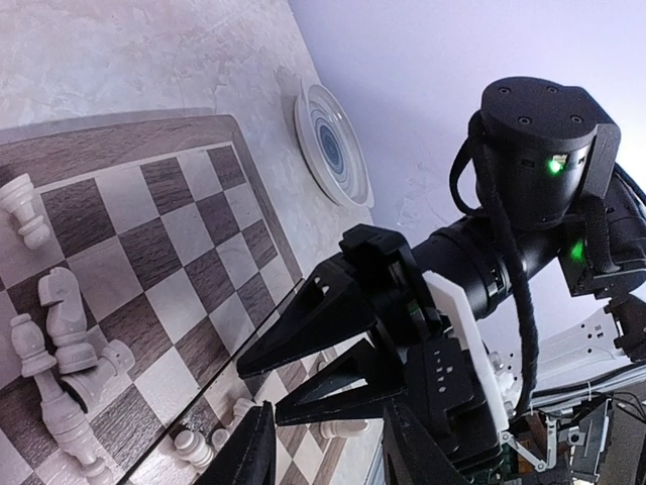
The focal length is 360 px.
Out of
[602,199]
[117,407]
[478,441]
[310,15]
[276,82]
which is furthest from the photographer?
[310,15]

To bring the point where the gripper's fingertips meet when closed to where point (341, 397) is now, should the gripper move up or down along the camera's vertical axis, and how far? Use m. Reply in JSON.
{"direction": "down", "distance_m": 0.028}

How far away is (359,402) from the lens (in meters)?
0.167

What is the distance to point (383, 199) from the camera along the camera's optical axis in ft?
2.229

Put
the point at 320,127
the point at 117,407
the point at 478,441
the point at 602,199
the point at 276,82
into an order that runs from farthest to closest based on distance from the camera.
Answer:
the point at 320,127 → the point at 276,82 → the point at 602,199 → the point at 117,407 → the point at 478,441

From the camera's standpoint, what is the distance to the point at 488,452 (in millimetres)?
92

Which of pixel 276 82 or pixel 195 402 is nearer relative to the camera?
pixel 195 402

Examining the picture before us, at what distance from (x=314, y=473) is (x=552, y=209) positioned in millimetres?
234

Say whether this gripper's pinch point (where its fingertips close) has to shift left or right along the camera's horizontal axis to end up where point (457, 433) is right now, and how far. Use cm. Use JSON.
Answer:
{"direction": "right", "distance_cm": 4.1}

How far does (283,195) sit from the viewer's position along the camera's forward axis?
353 millimetres

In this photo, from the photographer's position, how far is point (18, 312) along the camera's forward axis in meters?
0.095

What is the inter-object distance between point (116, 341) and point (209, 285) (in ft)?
0.248

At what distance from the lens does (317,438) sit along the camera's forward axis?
0.244m

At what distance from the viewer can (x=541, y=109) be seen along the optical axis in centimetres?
12.9

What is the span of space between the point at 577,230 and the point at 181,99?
0.934ft

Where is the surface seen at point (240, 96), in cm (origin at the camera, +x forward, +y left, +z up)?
(32.7, 8.3, 14.5)

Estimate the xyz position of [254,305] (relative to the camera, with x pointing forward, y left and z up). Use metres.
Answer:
(0.227, 0.045, -0.040)

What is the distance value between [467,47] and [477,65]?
3.7 cm

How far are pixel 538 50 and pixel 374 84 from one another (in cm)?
31.7

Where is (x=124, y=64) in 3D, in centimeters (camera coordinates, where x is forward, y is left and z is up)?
(19.7, 13.7, 12.3)

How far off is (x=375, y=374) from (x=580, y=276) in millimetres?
128

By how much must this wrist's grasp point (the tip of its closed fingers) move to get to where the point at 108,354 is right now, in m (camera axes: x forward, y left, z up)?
(0.022, 0.085, 0.008)

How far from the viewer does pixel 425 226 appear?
665mm

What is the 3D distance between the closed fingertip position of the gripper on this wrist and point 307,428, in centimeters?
16.6

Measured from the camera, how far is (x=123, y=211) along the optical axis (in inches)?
6.03

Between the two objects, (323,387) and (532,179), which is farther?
(323,387)
